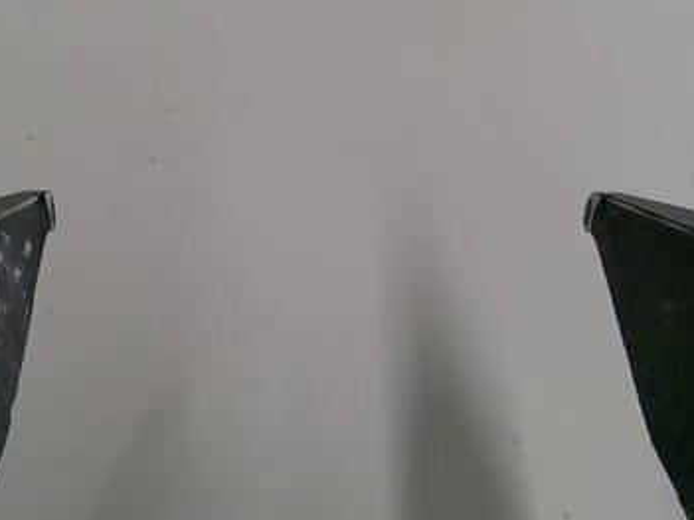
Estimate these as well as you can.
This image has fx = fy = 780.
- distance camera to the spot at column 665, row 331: 9 cm
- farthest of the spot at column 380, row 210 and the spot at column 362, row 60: the spot at column 362, row 60
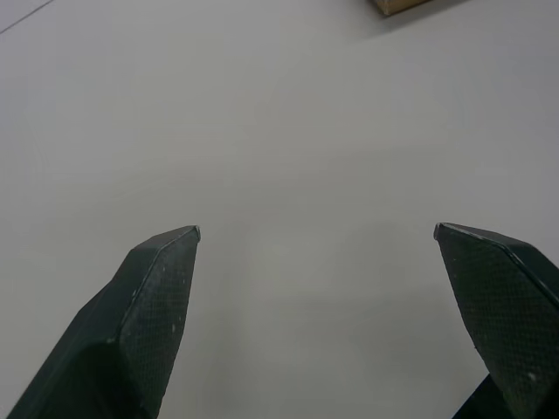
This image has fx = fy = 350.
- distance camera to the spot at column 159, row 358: 7 cm
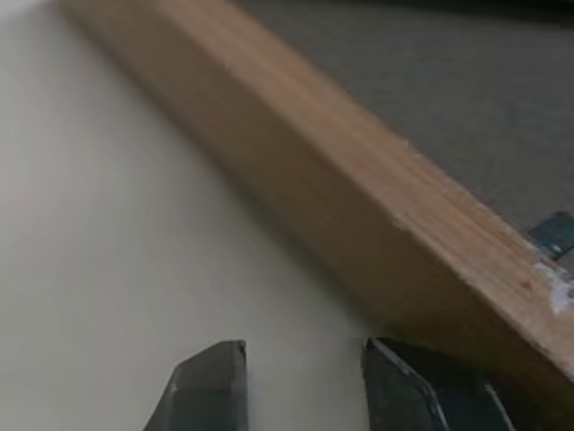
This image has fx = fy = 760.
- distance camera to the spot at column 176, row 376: 8 cm
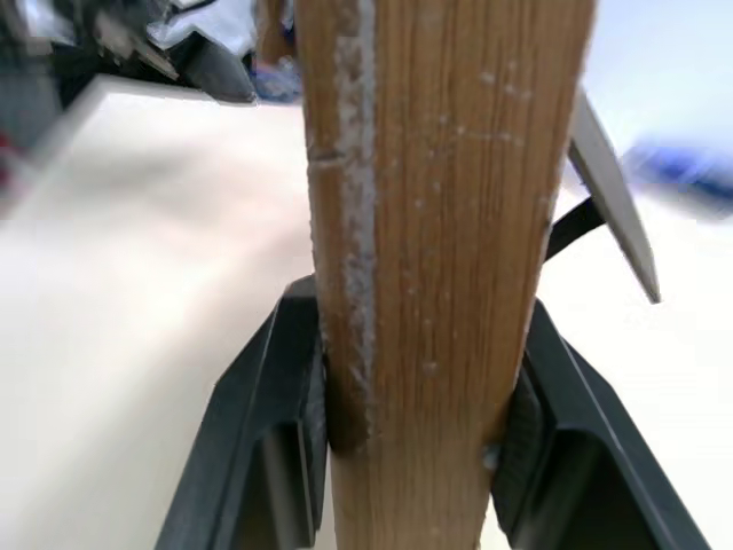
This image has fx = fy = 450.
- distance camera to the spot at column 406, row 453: 7 cm
